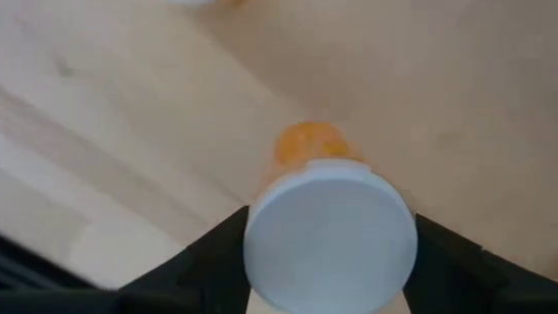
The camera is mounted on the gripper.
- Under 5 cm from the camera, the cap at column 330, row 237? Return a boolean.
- False
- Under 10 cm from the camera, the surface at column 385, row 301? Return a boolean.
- True
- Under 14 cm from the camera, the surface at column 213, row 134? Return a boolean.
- False
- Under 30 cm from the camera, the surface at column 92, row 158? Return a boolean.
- True
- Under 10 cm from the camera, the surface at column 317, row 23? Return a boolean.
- False
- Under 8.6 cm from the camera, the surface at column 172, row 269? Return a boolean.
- True
